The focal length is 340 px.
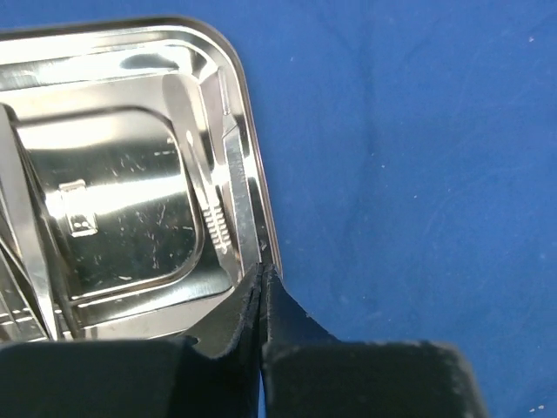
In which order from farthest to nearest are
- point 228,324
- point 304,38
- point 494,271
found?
1. point 494,271
2. point 304,38
3. point 228,324

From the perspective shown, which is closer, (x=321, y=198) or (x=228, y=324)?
(x=228, y=324)

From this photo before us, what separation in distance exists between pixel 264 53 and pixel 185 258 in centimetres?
11.6

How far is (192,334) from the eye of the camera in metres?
0.076

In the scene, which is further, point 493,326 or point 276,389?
point 493,326

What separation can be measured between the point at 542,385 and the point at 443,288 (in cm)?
10.1

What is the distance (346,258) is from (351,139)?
67 millimetres

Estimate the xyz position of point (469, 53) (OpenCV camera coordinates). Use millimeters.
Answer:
(111, -95, 201)

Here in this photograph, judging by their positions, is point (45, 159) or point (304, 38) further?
point (304, 38)

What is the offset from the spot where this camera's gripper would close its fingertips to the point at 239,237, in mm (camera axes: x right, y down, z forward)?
(-15, -11, 28)

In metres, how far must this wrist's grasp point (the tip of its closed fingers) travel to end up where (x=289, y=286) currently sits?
0.046

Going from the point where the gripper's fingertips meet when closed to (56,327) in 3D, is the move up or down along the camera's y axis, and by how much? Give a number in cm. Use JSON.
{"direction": "down", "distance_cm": 3.2}

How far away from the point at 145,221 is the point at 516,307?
0.232 meters

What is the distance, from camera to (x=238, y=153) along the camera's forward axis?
17.2 centimetres

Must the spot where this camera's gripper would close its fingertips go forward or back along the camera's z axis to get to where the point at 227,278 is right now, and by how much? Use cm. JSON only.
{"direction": "forward", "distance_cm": 3.4}

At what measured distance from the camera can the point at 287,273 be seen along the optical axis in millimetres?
189

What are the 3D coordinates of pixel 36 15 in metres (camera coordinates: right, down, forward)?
(-0.117, -0.093, 0.159)

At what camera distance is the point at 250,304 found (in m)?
0.097

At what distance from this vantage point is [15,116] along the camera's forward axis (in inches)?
6.20

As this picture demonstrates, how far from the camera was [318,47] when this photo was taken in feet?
0.605

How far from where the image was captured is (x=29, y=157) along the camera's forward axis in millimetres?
159

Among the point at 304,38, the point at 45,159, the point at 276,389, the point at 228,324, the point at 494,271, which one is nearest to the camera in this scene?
the point at 276,389

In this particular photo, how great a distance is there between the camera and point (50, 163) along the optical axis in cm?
16.2

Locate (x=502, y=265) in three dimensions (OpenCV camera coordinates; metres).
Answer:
(0.138, 0.034, 0.213)

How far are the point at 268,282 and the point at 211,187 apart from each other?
77 millimetres

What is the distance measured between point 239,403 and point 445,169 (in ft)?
0.609

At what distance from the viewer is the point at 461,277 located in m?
0.208
